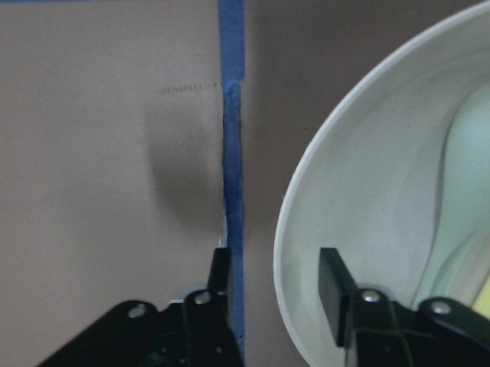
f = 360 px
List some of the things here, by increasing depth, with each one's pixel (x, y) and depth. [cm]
blue tape: [231, 26]; 14.2 cm
light green spoon: [463, 228]; 16.4 cm
white bowl: [366, 186]; 16.6 cm

